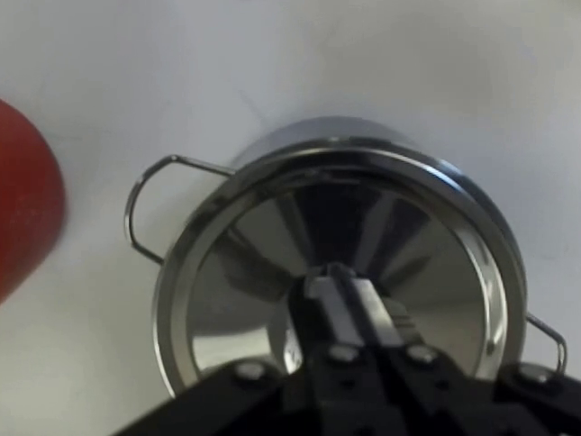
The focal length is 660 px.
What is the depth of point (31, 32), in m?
0.24
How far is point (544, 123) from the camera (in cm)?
22.4
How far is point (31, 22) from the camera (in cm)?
23.6
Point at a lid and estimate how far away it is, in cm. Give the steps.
Location: (351, 202)
Opposite edges: (162, 269), (519, 253)
Apparent size = sqrt((519 - 162)^2 + (269 - 253)^2) = 357 px
Actual size ≈ 9.5 cm
Depth = focal length * actual size / apparent size = 660 * 9.5 / 357 = 17.6 cm
